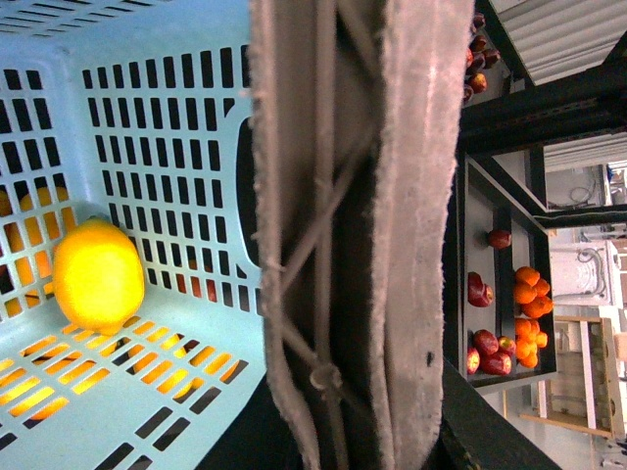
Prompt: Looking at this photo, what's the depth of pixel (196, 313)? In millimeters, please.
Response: Around 323 millimeters.

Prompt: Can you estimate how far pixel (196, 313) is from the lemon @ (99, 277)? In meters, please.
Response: About 0.079 meters, straight-line.

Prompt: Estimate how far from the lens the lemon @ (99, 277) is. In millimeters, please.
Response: 295 millimeters, roughly.

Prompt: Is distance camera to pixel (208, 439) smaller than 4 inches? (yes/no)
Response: Yes

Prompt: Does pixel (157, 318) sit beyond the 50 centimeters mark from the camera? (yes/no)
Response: No

